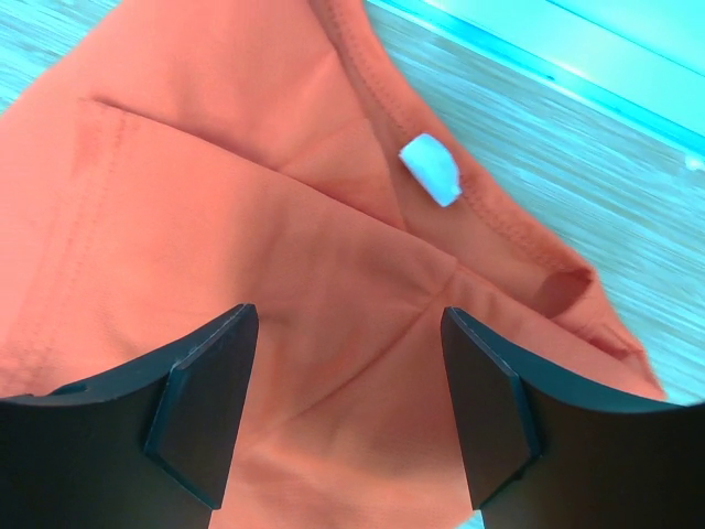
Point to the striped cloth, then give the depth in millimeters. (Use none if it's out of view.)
none
Has the orange cloth at (275, 222) got more than 210mm of space between it and the camera? (Use none if it's out of view.)
No
